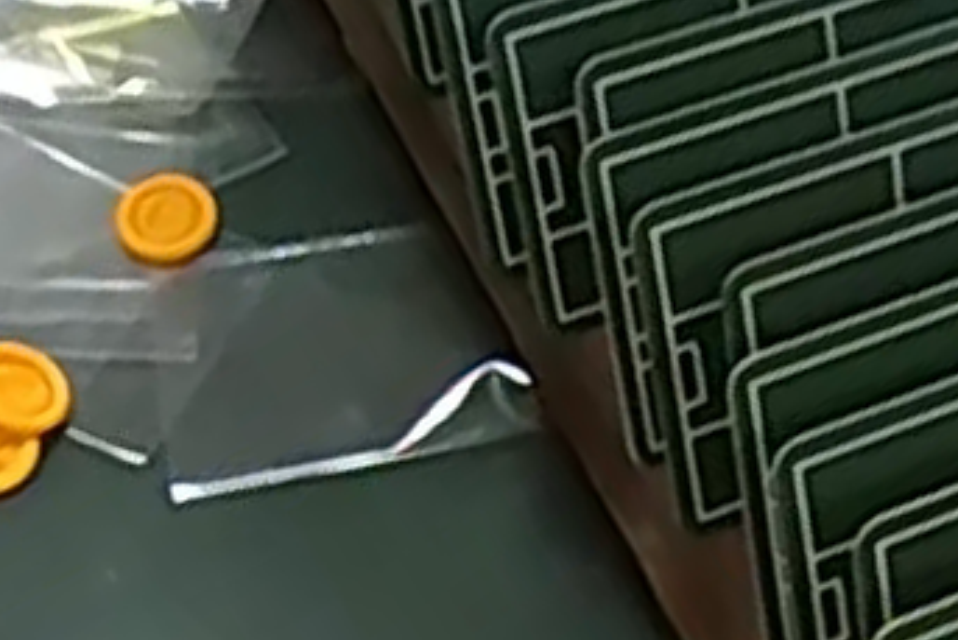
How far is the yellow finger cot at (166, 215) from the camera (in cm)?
40.2
